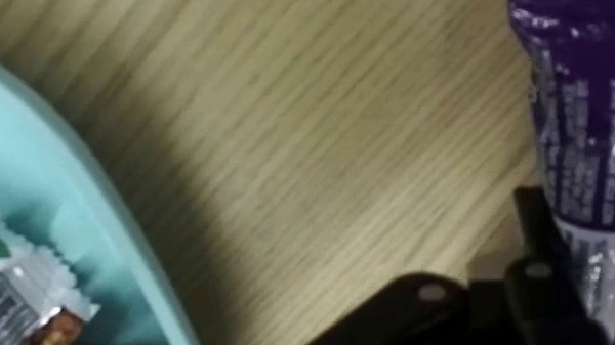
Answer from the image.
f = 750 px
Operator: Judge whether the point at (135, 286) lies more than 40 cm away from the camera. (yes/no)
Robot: no
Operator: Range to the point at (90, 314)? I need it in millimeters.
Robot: I'd say 189 mm.
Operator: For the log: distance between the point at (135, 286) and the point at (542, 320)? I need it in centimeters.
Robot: 11.8 cm or so.
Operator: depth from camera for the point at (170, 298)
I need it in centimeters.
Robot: Around 17.8 cm.
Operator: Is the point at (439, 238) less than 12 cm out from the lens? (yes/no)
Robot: no
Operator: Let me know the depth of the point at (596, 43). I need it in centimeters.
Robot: About 11.8 cm.
